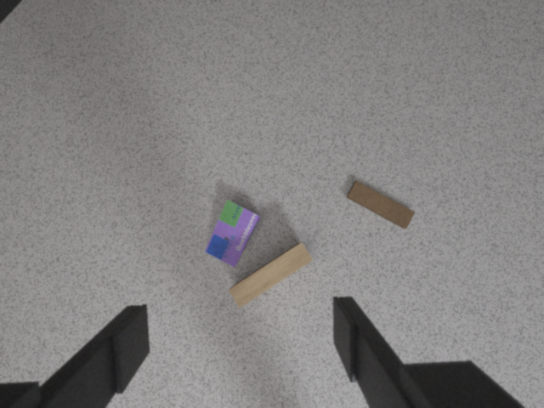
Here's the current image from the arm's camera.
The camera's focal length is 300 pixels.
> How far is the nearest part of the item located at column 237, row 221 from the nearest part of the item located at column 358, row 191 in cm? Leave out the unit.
13.3
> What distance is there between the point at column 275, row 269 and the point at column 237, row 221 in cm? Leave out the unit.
9.3
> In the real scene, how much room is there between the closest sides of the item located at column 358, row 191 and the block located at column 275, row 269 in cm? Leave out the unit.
10.0
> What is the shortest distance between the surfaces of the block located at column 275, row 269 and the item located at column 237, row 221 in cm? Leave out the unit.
2.0
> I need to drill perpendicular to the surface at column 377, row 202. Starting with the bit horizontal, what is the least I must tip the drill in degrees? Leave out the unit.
90
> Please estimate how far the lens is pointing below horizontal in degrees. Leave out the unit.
82
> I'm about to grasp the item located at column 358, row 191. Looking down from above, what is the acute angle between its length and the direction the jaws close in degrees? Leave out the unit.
32
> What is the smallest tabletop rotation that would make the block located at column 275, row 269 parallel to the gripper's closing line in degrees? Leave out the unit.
30
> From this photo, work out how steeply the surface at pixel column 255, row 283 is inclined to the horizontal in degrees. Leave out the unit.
0
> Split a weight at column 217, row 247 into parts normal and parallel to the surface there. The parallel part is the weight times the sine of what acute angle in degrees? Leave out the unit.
21
